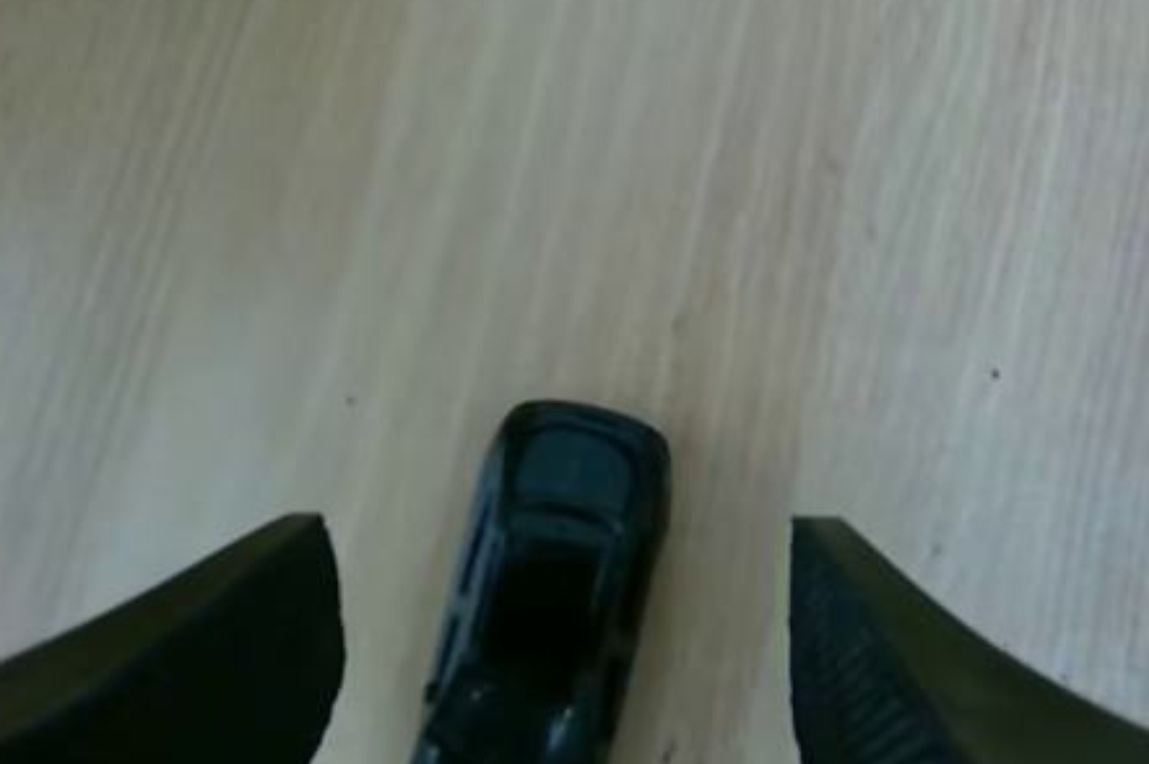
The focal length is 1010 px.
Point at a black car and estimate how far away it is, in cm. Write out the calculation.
Location: (562, 539)
Endpoints: (445, 624), (629, 668)
Apparent span = sqrt((629 - 445)**2 + (668 - 624)**2) = 189 px
Actual span ~ 2.6 cm
Distance = focal length * actual span / apparent span = 1010 * 2.6 / 189 = 13.9 cm
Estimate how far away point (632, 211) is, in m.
0.168
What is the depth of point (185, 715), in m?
0.089
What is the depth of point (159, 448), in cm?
15.7
